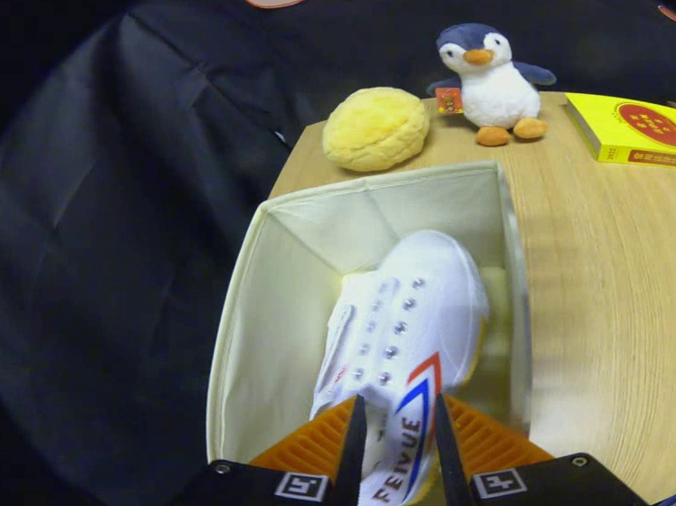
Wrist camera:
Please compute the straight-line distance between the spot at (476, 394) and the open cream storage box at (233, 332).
I get 21.6 centimeters.
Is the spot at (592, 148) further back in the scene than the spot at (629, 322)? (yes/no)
yes
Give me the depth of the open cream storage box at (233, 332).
Estimated at 20.3 centimeters.
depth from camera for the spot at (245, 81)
The depth is 71.4 centimeters.
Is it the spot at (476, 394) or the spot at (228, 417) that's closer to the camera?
The spot at (228, 417) is nearer.
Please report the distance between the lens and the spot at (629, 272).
19.4 centimeters from the camera.
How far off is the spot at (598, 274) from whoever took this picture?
It's about 21.4 centimeters away.
